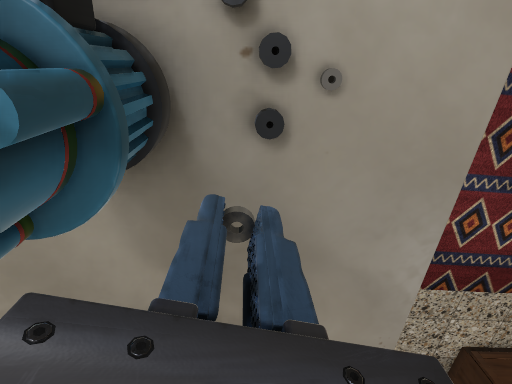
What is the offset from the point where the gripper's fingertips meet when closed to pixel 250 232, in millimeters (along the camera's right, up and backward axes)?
(7, -4, 2)

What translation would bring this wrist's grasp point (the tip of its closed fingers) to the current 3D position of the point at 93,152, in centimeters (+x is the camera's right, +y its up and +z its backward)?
(-7.6, 3.8, 0.0)

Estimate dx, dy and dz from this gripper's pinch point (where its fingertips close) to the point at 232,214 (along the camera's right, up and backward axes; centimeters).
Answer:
(-0.2, 0.5, 0.7)

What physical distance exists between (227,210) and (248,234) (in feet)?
0.055

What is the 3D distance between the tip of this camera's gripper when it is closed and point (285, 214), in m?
0.180

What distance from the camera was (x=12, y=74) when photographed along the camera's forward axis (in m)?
0.093

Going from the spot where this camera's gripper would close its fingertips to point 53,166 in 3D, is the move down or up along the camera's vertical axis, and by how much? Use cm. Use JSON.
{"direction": "up", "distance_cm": 2.9}

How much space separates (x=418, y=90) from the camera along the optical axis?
277mm

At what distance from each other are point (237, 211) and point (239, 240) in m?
0.017

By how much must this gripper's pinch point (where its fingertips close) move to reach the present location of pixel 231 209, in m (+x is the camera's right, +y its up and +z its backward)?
(-0.003, 0.008, 0.005)

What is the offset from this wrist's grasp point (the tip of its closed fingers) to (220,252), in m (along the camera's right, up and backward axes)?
(-0.003, -0.005, 0.049)

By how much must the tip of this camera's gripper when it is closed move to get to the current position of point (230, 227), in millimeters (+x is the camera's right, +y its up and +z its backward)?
(-3, -2, 1)

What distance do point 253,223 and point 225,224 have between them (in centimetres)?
1.4

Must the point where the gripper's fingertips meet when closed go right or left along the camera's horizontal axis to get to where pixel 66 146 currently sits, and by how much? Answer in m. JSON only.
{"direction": "left", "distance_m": 0.082}

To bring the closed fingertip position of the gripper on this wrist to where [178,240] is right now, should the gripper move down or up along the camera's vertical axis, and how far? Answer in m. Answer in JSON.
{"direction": "down", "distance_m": 0.040}

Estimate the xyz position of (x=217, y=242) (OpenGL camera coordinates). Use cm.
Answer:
(-1.4, -1.9, -10.8)

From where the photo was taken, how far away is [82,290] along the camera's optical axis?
14.14 inches

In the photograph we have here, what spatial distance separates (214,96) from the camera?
0.271 metres

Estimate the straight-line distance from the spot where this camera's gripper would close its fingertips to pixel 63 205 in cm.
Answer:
10.1

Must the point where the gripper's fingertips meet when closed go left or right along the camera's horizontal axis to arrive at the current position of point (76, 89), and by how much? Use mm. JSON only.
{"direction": "left", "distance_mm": 64}
